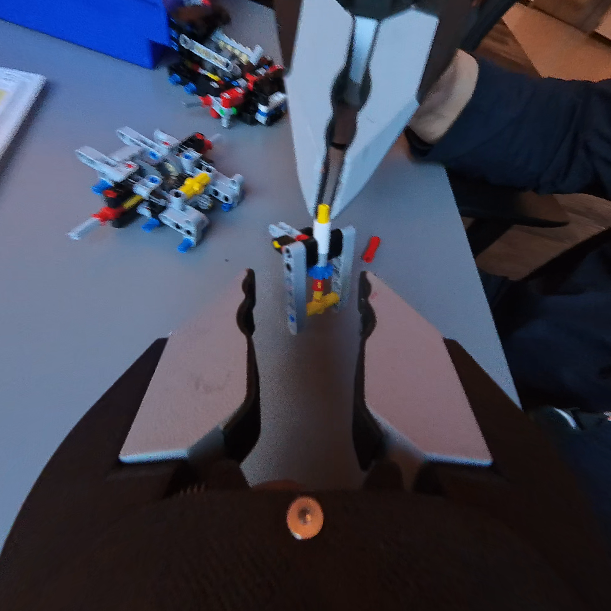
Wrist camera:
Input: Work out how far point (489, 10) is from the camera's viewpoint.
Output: Roughly 72.2 centimeters.
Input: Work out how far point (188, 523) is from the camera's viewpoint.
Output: Roughly 5.0 centimeters.
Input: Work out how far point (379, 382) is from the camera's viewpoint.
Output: Roughly 7.8 centimeters.
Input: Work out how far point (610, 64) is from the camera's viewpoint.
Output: Roughly 366.5 centimeters.
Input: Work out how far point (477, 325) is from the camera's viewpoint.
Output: Roughly 23.5 centimeters.
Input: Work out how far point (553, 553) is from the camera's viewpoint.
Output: Roughly 4.9 centimeters.
